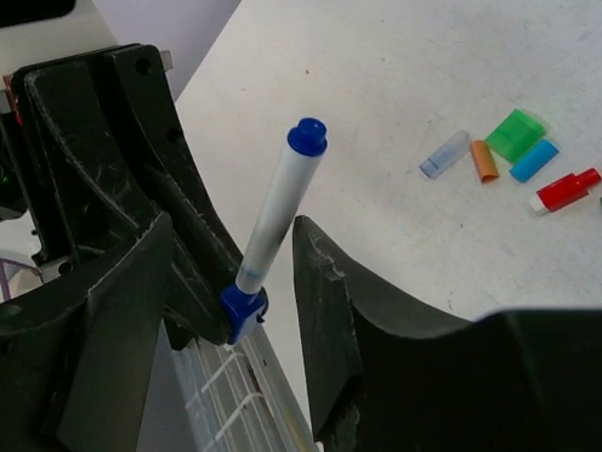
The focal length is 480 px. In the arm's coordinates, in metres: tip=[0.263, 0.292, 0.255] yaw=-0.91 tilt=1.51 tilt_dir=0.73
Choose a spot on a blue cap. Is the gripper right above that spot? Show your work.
Blue cap: at (306, 139)
Spot straight below the gripper: (534, 351)
Error right in the picture ≈ 0.048 m (measured in the arm's xy plane; from this camera angle, the point appears left of the landing spot)
Error up in the picture ≈ -0.002 m
Picture right, in the arm's axes = (cos(yaw), sin(yaw)) = (cos(-0.91), sin(-0.91)) = (0.614, -0.790)
Picture up, in the arm's axes = (-sin(yaw), cos(yaw)) = (0.790, 0.614)
Move = error right × picture right + error up × picture up = 0.048 × (0.614, -0.790) + (-0.002) × (0.790, 0.614) = (0.028, -0.039) m
Goal = tip + move = (0.263, 0.292) + (0.028, -0.039) = (0.291, 0.253) m
Distance to move = √(0.028² + (-0.039)²) = 0.048 m
Lined up (within 0.02 m)? 0.048 ≥ 0.02, so no
